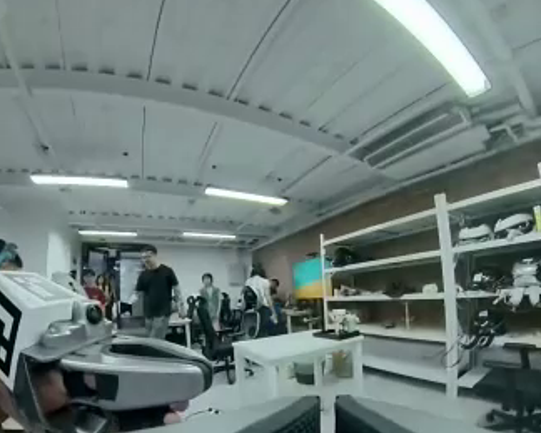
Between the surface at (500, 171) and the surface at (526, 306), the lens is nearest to the surface at (526, 306).
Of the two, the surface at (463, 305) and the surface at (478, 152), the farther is the surface at (478, 152).
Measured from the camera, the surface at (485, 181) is 2.21 m away.
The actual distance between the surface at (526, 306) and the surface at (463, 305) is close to 0.67 m.
